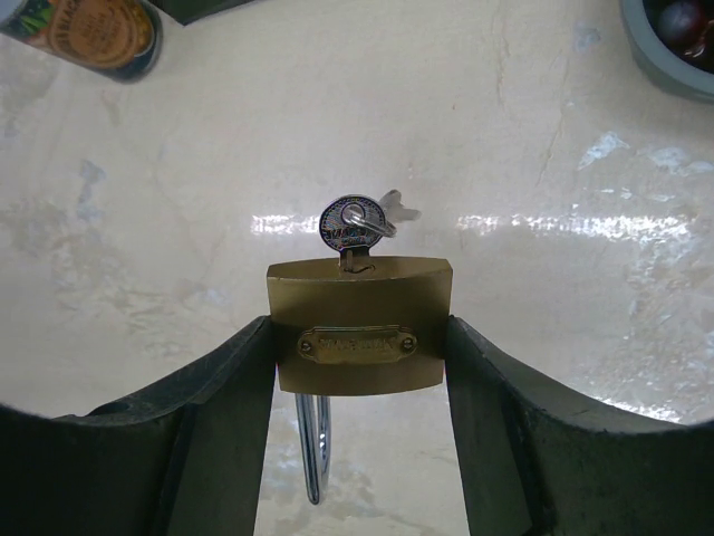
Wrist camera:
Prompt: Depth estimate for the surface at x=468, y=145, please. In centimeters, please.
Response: Its depth is about 29.8cm.

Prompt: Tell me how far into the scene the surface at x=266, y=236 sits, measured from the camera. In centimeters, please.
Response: Around 35.0cm.

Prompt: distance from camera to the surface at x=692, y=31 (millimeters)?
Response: 214mm from the camera.

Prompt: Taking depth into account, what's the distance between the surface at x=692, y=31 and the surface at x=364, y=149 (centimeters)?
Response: Somewhere around 19.6cm.

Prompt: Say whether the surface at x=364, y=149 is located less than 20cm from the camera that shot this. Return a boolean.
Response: False

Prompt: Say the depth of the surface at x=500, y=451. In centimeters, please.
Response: Around 8.6cm.

